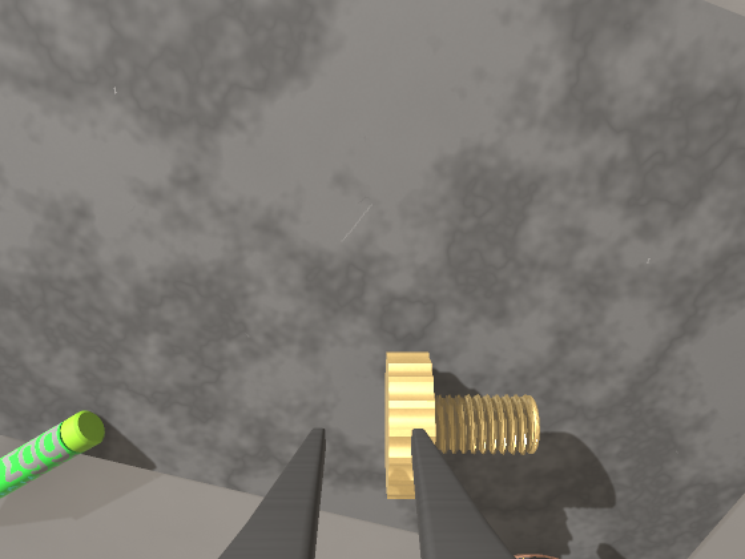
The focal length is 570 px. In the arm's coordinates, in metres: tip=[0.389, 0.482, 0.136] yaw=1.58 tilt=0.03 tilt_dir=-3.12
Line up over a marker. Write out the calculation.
Marker: pixel (32, 459)
Spot straight below the gripper: (368, 323)
Offset right in the image ≈ -0.126 m
Offset up in the image ≈ -0.052 m
Image right, in the arm's axes = (cos(yaw), sin(yaw)) = (cos(1.58), sin(1.58)) = (-0.009, 1.000)
Image up, in the arm's axes = (-sin(yaw), cos(yaw)) = (-1.000, -0.009)
Move = offset right × image right + offset up × image up = -0.126 × (-0.009, 1.000) + (-0.052) × (-1.000, -0.009) = (0.053, -0.126) m
Target = tip + move = (0.389, 0.482) + (0.053, -0.126) = (0.442, 0.356) m
Distance to move = √(0.053² + (-0.126)²) = 0.137 m
Lined up before the move (within 0.02 m)? 0.137 ≥ 0.02, so no
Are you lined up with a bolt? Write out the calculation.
Bolt: pixel (451, 421)
Spot straight below the gripper: (368, 323)
Offset right in the image ≈ 0.027 m
Offset up in the image ≈ -0.020 m
Image right, in the arm's axes = (cos(yaw), sin(yaw)) = (cos(1.58), sin(1.58)) = (-0.009, 1.000)
Image up, in the arm's axes = (-sin(yaw), cos(yaw)) = (-1.000, -0.009)
Move = offset right × image right + offset up × image up = 0.027 × (-0.009, 1.000) + (-0.020) × (-1.000, -0.009) = (0.020, 0.027) m
Target = tip + move = (0.389, 0.482) + (0.020, 0.027) = (0.409, 0.509) m
Distance to move = √(0.020² + 0.027²) = 0.034 m
Lined up (within 0.02 m)? 0.034 ≥ 0.02, so no
